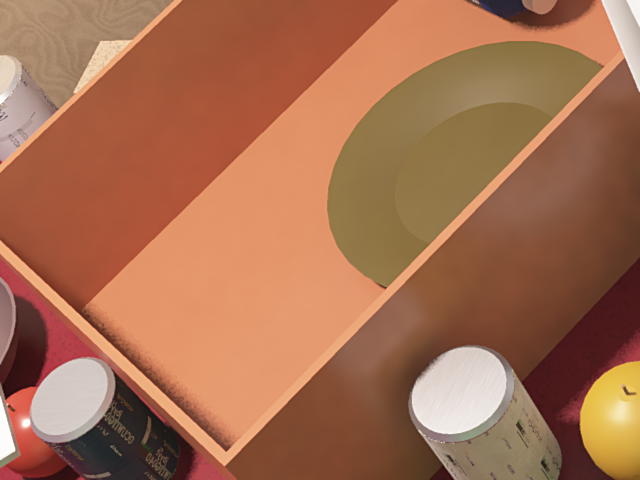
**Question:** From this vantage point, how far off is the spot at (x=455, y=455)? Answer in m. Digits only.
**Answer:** 1.04

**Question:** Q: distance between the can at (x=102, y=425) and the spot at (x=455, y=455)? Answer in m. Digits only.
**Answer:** 0.28

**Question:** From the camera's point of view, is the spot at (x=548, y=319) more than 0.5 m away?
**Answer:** Yes

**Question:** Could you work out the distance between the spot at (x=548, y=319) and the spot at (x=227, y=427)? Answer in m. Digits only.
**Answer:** 0.27

